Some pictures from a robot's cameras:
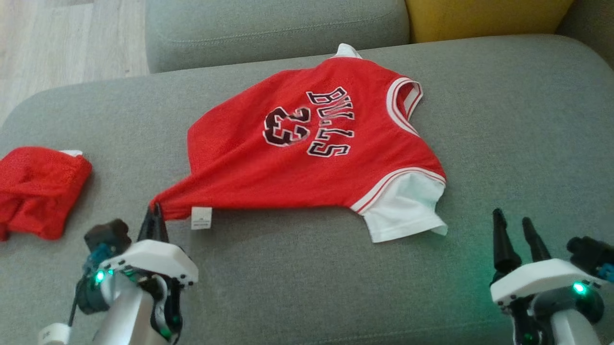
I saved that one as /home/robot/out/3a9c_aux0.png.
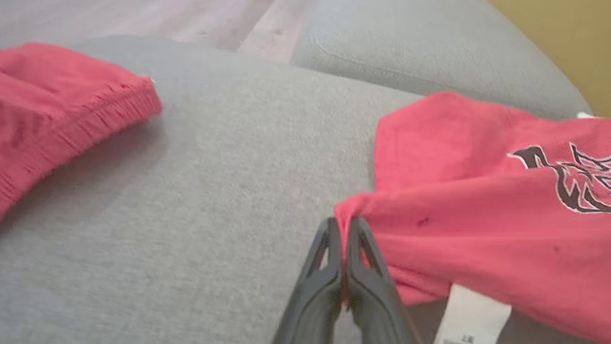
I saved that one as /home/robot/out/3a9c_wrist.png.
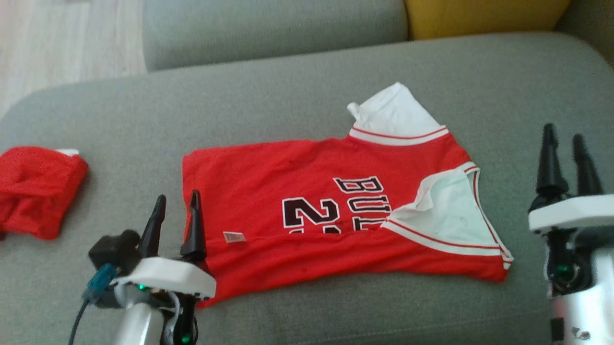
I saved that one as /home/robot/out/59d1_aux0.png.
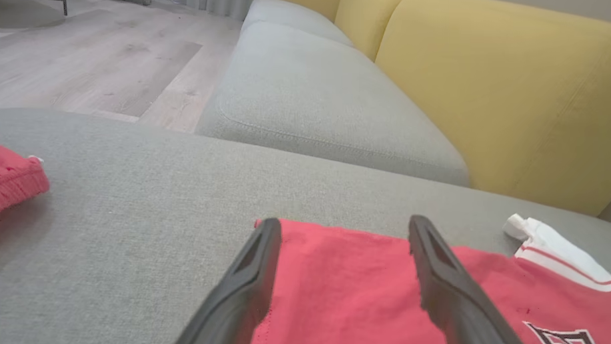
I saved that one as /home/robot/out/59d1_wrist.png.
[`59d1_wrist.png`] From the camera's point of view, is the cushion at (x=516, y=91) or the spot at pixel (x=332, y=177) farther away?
The cushion at (x=516, y=91).
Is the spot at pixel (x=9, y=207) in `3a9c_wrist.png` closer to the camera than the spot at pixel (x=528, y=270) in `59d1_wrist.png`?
Yes.
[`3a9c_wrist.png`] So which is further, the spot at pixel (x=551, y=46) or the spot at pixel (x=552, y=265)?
The spot at pixel (x=551, y=46).
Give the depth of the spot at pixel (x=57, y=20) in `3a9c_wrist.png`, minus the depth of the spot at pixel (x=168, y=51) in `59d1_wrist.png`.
-0.751 m.
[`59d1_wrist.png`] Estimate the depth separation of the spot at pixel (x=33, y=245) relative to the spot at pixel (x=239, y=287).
0.143 m.
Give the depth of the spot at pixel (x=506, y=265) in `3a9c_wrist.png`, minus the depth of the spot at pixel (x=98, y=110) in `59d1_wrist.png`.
-1.044 m.
